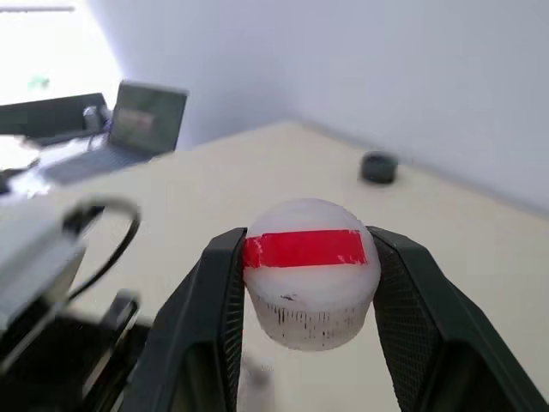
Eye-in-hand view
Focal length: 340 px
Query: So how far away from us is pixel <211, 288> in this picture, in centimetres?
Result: 6.8 cm
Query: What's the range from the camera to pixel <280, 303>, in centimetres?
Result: 7.8 cm
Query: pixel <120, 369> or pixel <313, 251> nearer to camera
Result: pixel <313, 251>
